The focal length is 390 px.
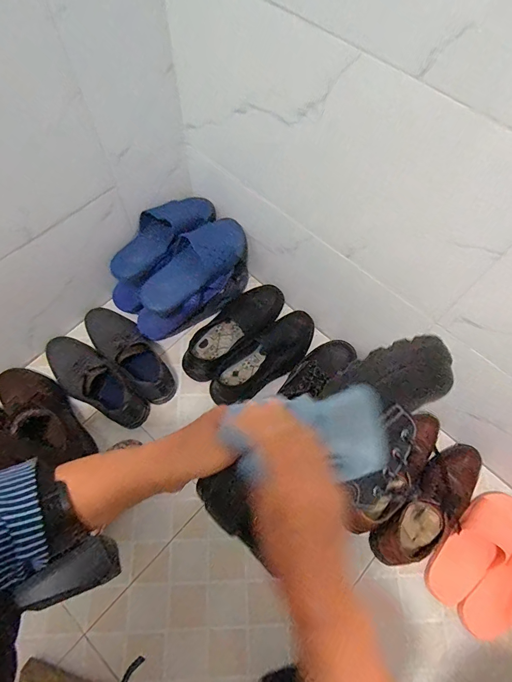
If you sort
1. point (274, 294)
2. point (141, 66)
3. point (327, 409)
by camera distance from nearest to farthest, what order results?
1. point (327, 409)
2. point (141, 66)
3. point (274, 294)

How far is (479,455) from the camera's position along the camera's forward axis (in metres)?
0.770

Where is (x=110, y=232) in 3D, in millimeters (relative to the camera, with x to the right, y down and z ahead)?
(-295, -221, 786)

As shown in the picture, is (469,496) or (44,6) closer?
(44,6)

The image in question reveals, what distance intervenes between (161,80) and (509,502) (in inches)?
38.71

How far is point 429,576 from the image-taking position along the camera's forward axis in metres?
0.703

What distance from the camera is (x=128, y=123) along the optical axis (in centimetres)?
66.4

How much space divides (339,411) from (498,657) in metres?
0.674

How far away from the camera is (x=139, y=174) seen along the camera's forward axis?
745 millimetres

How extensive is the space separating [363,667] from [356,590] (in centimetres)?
53.0

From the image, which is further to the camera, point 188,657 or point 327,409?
point 188,657

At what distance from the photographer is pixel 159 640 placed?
2.218 ft

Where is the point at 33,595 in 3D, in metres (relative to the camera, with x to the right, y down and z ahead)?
(-0.163, 0.187, 0.283)

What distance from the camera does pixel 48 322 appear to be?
821mm

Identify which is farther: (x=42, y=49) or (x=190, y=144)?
(x=190, y=144)

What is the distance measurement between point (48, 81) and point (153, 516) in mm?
730

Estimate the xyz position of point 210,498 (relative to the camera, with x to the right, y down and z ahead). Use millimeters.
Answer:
(-40, 141, 345)

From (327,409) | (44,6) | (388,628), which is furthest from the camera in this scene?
(388,628)

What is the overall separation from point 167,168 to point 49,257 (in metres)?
0.287

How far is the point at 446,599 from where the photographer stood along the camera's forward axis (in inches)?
27.35

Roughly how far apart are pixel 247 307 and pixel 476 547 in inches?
25.47

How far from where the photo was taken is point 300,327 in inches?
33.63

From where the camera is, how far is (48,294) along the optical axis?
77.6 cm
